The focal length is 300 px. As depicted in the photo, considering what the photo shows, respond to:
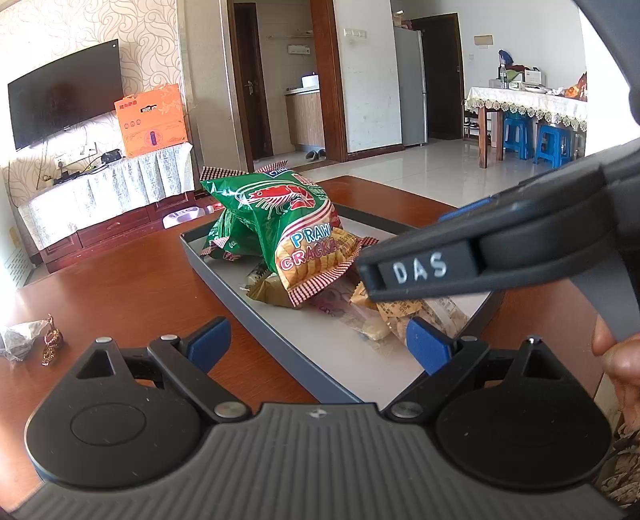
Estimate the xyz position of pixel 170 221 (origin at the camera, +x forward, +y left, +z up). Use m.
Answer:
(1.666, 0.900, 0.184)

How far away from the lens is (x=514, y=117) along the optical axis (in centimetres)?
290.9

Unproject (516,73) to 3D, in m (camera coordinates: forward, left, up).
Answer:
(2.837, -2.653, 2.393)

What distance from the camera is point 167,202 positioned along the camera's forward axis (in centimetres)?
174.1

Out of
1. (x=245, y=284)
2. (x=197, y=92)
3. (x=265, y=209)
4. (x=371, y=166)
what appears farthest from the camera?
(x=371, y=166)

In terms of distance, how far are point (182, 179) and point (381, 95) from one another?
2.32 m

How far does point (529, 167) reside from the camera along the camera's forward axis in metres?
2.55

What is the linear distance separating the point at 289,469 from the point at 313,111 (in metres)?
3.57

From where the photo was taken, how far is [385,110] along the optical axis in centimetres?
300.9

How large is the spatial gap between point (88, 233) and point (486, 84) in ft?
17.02

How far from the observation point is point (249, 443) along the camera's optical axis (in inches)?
2.00

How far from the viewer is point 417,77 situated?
315.8 centimetres

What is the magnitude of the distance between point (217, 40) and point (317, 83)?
4.723 feet

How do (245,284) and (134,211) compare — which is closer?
(245,284)

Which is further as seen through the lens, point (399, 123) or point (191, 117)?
point (399, 123)

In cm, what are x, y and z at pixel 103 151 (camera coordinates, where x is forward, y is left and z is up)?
(169.9, 158.8, 73.4)

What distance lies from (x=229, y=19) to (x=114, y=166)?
1461 mm

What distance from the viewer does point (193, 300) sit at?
27.6cm

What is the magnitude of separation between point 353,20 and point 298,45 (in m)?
1.27

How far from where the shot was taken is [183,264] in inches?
13.52

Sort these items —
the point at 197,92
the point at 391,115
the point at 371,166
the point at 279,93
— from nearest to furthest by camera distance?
the point at 197,92 → the point at 371,166 → the point at 391,115 → the point at 279,93

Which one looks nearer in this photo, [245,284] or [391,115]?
[245,284]

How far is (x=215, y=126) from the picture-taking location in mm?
2100
